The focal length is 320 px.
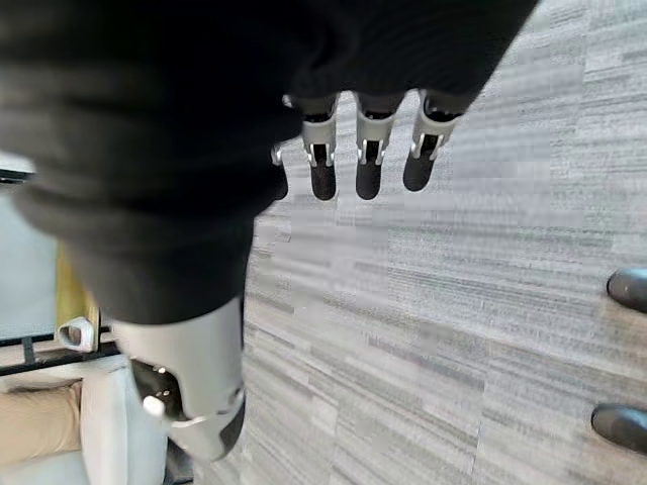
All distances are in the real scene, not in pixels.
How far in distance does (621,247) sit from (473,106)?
1.130ft

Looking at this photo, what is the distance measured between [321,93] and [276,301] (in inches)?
39.21

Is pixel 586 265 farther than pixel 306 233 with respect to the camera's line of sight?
No

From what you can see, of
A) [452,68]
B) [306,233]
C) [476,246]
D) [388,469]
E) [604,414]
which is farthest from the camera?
[306,233]

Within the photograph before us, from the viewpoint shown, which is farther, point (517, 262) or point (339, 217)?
point (339, 217)

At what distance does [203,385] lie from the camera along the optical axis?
70 mm

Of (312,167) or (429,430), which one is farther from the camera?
(429,430)

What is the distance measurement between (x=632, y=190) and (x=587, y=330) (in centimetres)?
22.1

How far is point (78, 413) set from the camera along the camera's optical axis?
1424mm

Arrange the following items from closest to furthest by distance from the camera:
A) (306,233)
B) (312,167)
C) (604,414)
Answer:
(312,167) → (604,414) → (306,233)

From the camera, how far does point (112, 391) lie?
1.216 meters

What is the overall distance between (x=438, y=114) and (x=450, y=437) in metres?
0.730

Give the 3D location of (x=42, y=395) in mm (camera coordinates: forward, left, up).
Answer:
(1376, 1149, -606)

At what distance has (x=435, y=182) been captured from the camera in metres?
0.672

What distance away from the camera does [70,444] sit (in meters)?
1.430

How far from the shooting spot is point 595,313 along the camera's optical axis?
1.623 feet

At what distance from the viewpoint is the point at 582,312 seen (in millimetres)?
506

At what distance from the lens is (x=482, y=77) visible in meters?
0.079

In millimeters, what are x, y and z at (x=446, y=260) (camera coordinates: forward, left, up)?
(657, -285, -8)

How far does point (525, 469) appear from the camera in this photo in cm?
55.4

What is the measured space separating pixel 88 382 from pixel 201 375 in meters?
1.640

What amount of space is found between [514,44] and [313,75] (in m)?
0.711

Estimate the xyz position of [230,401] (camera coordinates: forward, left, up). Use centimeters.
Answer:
(7.9, 1.9, -3.6)
